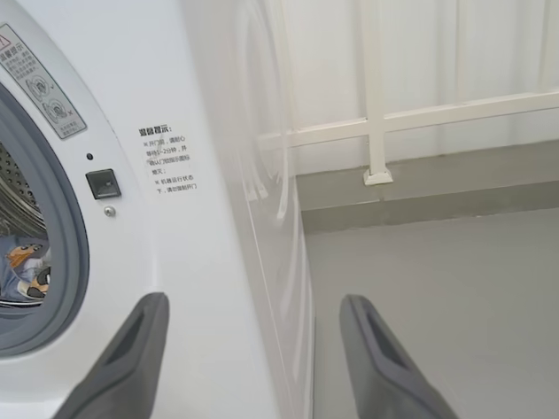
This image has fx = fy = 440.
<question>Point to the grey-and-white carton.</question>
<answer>not in the image</answer>
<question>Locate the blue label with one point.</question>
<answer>not found</answer>
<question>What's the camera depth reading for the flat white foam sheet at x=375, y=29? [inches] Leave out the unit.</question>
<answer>not in frame</answer>
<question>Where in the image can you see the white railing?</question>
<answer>x=516, y=98</answer>
